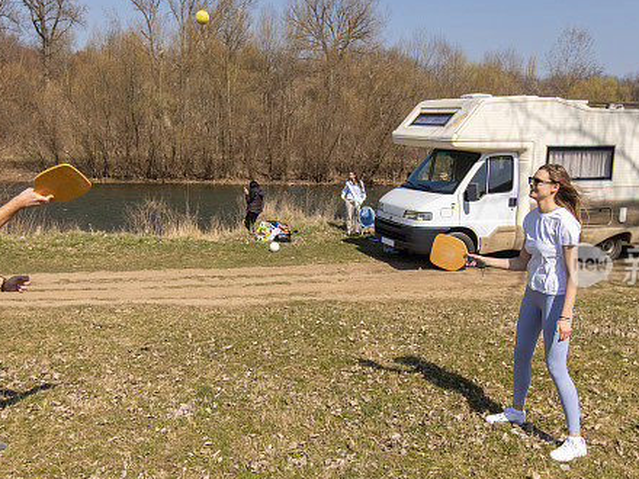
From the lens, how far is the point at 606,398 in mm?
7256

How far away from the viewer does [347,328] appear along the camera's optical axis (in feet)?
31.9

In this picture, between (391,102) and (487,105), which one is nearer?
(487,105)

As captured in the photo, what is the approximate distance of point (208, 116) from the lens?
148ft

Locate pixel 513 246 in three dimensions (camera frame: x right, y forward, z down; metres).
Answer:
(4.28, 14.77, 0.15)

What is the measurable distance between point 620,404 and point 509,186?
26.4 ft

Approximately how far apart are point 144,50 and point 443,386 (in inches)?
1669

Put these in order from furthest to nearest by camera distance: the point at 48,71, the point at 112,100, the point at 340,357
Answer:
the point at 48,71 → the point at 112,100 → the point at 340,357

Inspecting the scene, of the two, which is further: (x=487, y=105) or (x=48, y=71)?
(x=48, y=71)

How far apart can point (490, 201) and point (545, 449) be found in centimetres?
898

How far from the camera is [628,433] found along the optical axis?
6.43 meters

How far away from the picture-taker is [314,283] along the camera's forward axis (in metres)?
13.6

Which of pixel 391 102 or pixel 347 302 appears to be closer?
pixel 347 302

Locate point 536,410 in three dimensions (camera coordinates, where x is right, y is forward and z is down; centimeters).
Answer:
(225, 686, 177)

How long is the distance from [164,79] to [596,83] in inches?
1761

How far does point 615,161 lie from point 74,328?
39.7 ft

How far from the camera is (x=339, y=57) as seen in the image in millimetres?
51016

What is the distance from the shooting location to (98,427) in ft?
20.8

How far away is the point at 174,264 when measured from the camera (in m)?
15.2

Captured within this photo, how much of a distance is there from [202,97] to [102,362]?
3937 cm

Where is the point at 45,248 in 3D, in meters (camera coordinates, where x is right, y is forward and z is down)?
(-6.67, 16.09, 0.23)

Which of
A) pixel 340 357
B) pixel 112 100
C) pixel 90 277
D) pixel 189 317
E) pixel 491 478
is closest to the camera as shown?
pixel 491 478

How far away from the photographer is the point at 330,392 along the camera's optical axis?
7288 millimetres
